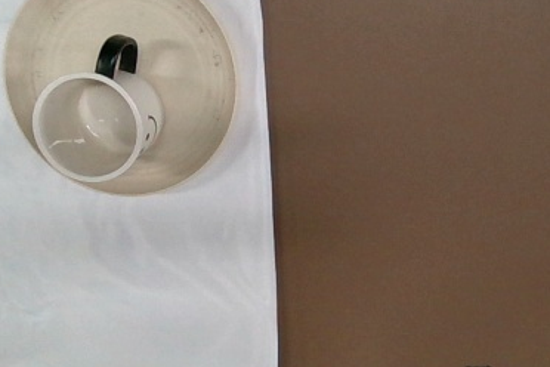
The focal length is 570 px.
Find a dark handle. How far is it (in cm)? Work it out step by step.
Pixel: (119, 51)
Opposite edges: (114, 74), (122, 36)
Size in the image = √((122 - 114)² + (74 - 36)²) = 39 px
True size ≈ 3.5 cm
Depth = focal length × true size / size in the image = 570 × 3.5 / 39 = 51.2 cm
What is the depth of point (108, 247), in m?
0.610
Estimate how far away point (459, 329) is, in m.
0.638
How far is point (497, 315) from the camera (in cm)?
63.4
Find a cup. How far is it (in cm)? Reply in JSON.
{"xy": [96, 120], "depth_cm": 57.7}
